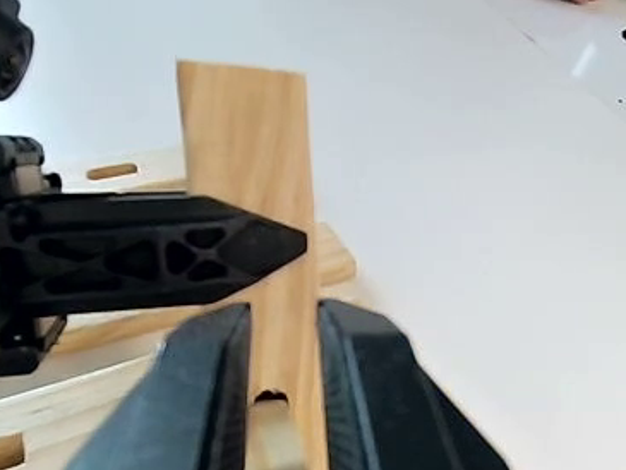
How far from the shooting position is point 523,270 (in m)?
0.31

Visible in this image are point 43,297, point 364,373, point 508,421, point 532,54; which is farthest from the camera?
point 532,54

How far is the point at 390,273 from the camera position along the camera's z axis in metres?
0.30

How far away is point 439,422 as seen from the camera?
0.215 ft

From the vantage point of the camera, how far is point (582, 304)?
0.986ft

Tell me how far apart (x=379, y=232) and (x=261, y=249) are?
19.1 centimetres

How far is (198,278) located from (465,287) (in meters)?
0.20

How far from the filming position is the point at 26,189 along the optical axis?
12.4 centimetres

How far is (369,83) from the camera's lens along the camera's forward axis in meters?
0.43

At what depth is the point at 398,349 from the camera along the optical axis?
0.08 meters

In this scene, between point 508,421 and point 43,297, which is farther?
point 508,421

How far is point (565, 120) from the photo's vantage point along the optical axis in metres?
0.42

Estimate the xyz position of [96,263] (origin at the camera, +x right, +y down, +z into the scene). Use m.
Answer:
(-0.051, 0.007, 0.120)

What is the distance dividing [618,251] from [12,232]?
0.33 metres

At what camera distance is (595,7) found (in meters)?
0.56

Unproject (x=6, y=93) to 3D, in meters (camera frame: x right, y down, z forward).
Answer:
(-0.072, -0.033, 0.121)

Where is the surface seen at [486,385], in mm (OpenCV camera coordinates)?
(85, 75, 259)

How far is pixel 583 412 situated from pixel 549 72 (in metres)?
0.31

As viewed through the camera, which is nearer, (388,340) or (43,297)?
(388,340)

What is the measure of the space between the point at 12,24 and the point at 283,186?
0.07 m

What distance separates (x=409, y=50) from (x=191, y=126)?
1.200 feet

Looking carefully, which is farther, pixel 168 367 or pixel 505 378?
pixel 505 378

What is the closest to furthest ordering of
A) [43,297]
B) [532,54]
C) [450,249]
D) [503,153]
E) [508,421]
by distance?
1. [43,297]
2. [508,421]
3. [450,249]
4. [503,153]
5. [532,54]
